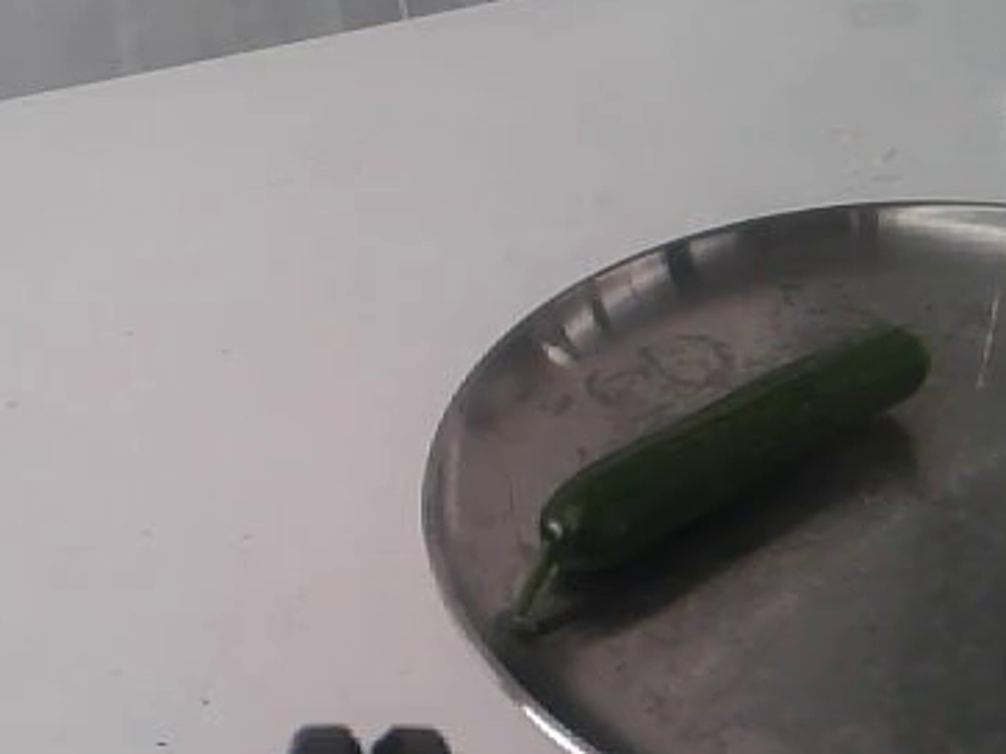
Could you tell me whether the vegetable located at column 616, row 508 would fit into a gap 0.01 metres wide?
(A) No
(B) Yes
A
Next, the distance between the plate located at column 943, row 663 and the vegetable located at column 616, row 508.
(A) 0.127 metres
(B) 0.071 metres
B
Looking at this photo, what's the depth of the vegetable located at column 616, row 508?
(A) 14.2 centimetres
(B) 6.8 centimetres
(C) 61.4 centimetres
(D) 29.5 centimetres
D
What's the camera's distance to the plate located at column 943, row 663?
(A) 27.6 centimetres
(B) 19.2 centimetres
A
